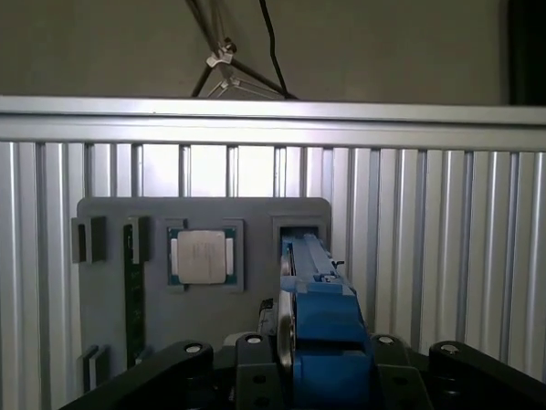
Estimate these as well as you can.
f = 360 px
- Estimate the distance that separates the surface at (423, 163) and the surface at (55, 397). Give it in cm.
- Approximately 36.9 centimetres
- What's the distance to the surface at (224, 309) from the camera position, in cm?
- Approximately 29.7 centimetres
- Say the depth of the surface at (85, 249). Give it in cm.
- Approximately 27.9 centimetres
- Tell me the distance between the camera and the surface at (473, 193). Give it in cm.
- Approximately 30.6 centimetres
